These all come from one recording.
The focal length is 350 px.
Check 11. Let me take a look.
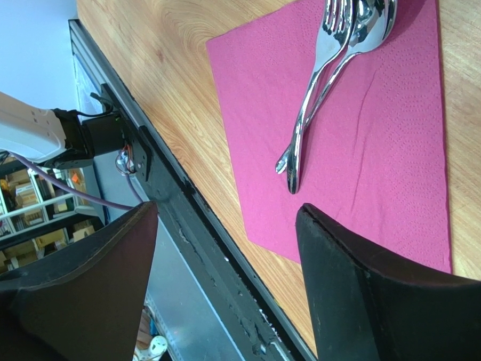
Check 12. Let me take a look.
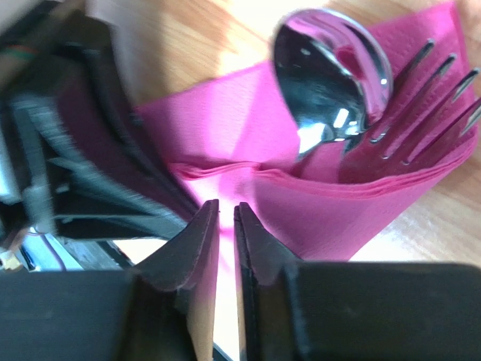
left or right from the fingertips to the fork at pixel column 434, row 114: right
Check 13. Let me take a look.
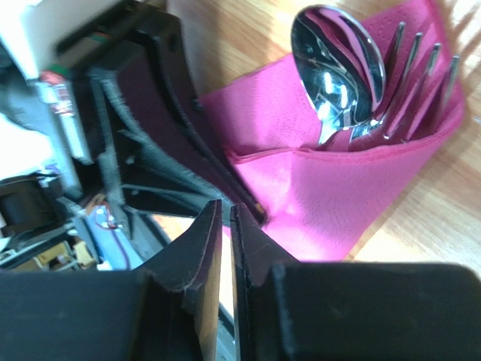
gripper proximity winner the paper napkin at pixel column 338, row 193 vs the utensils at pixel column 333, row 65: the paper napkin
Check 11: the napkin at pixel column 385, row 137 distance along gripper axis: 2 inches
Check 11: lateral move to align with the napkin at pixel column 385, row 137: right 4 inches
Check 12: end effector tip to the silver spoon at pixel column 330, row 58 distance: 3 inches
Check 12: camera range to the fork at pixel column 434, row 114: 3 inches
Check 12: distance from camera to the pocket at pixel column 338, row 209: 4 inches
